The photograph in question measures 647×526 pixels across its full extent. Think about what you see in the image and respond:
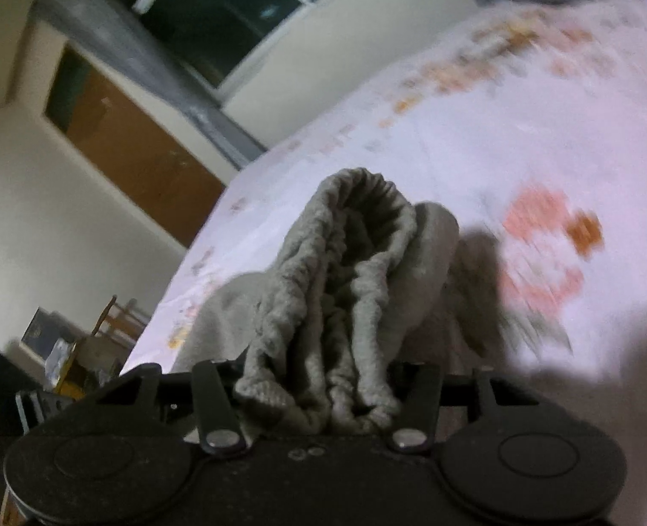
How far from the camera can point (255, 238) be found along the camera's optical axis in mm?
668

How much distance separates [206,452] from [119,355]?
2.29 m

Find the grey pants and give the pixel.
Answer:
[346,281]

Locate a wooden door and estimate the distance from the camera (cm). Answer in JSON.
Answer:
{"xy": [137, 153], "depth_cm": 197.2}

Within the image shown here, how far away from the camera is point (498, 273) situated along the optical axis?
0.679 feet

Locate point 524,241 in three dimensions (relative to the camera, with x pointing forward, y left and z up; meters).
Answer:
(0.204, -0.151, 0.017)

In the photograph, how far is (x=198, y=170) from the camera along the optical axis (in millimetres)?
2021

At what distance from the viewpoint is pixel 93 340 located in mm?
1681

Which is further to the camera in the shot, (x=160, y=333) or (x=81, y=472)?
(x=160, y=333)

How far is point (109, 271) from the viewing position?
204.5cm

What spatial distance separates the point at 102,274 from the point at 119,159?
2.963 ft

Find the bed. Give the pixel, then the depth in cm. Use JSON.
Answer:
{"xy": [517, 153], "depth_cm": 26.7}

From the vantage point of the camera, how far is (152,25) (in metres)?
1.37

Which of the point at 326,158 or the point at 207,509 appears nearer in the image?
the point at 207,509

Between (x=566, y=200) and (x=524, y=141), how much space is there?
0.364 feet

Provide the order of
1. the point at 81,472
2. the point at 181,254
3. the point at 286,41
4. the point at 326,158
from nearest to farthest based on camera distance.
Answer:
1. the point at 81,472
2. the point at 326,158
3. the point at 286,41
4. the point at 181,254

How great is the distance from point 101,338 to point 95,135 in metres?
1.55

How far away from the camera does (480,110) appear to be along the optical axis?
364 millimetres

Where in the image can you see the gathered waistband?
(351,247)

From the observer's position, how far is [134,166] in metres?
2.05

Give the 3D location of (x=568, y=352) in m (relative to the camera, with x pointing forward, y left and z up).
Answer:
(0.137, -0.141, -0.050)
